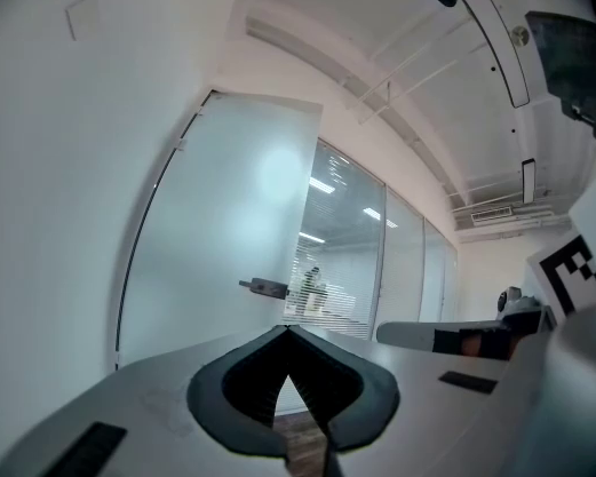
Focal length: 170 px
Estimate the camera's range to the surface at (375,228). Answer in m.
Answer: 1.68 m
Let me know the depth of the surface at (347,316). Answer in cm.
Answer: 138 cm
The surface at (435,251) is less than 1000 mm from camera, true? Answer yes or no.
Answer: No
